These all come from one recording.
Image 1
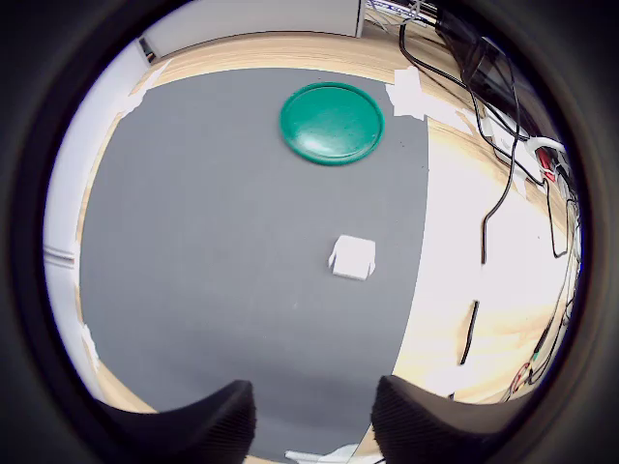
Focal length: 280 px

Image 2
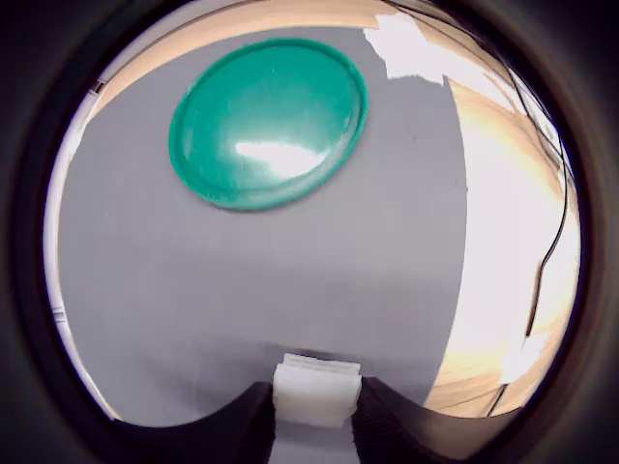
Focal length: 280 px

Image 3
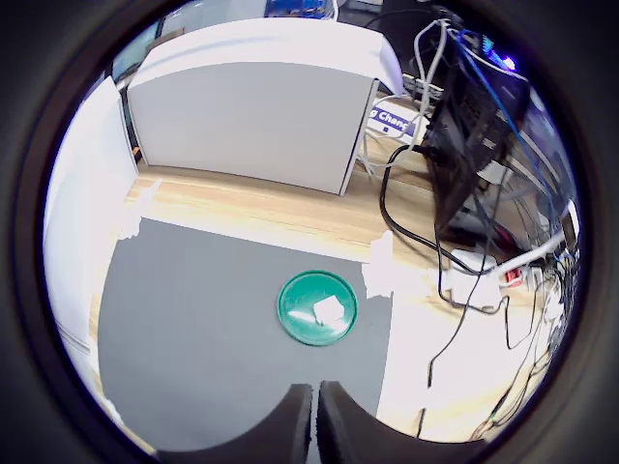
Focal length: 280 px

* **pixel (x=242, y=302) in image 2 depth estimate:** 0.098 m
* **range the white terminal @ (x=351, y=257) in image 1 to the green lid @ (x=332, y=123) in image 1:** 0.110 m
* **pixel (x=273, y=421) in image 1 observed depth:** 0.173 m
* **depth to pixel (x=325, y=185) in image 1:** 0.200 m
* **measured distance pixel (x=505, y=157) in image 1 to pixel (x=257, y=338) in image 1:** 0.300 m
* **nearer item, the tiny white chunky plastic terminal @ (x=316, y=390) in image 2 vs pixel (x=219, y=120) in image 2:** The tiny white chunky plastic terminal @ (x=316, y=390) in image 2
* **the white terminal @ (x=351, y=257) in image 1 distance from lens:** 0.183 m
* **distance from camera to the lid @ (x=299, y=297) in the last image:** 0.293 m
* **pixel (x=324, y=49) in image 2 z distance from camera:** 0.090 m
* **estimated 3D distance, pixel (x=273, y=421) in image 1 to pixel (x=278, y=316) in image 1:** 0.102 m
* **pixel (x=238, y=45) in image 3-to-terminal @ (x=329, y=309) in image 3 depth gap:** 0.097 m
